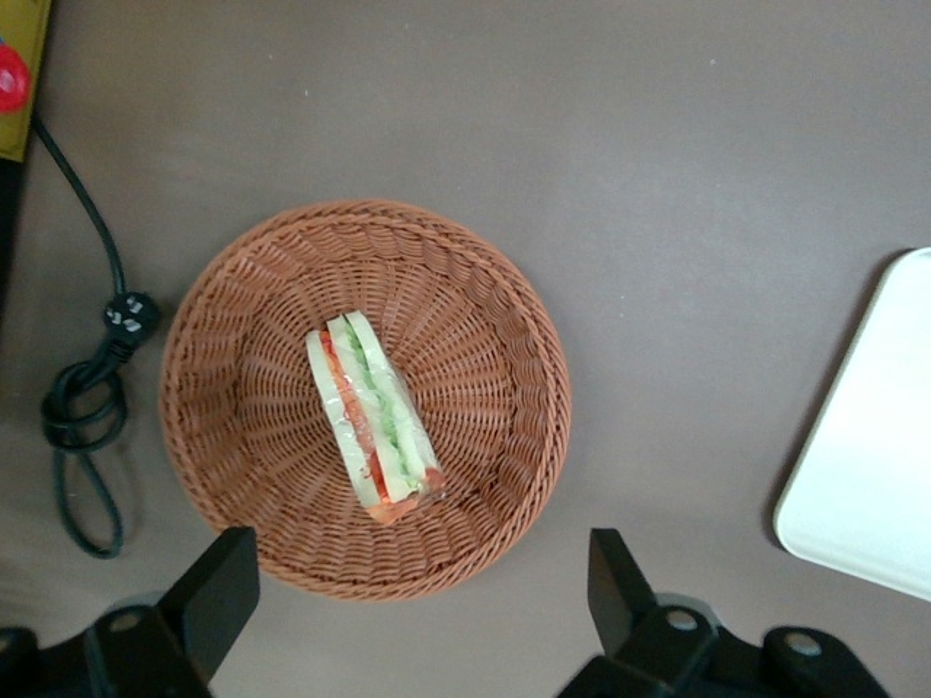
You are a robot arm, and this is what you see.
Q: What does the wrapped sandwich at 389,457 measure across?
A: Around 2.1 in across.
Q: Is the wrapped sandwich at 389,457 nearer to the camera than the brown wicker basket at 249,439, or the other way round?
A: I'd say the wrapped sandwich.
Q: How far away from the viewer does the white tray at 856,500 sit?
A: About 18.2 in from the camera.
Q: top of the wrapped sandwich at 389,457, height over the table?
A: Its top is 5.1 in up.
